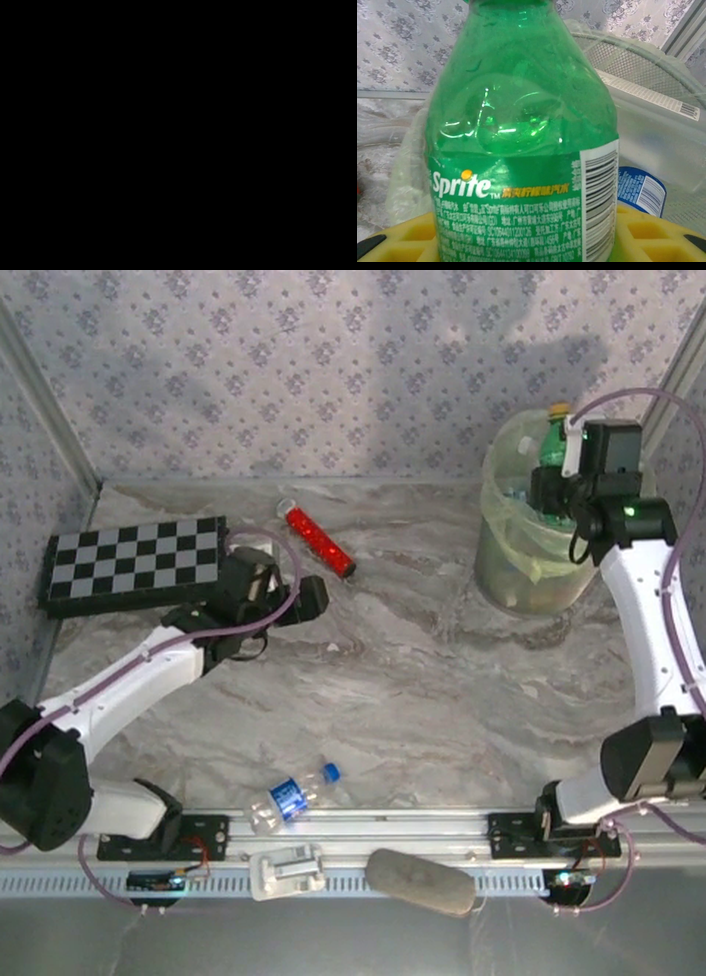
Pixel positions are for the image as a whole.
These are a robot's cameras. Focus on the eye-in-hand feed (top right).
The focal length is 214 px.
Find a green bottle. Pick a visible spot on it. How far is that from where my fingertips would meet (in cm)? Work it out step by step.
Where the fingertips would meet: at (534, 212), depth ≈ 9.3 cm
Green bottle: at (521, 137), depth ≈ 5.2 cm
Ahead = object depth − fingertip depth = 5.2 − 9.3 = -4.1 cm
Right of the fingertips ≈ -0.4 cm
Down from the fingertips ≈ -3.4 cm
Total distance = √(ahead² + right² + down²) = √((-4.1)² + (-0.4)² + (-3.4)²) = 5.3 cm
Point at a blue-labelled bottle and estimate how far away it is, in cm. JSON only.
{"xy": [640, 191], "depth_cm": 18.1}
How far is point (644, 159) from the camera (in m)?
0.189
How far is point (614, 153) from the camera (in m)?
0.060
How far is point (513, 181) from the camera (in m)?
0.047
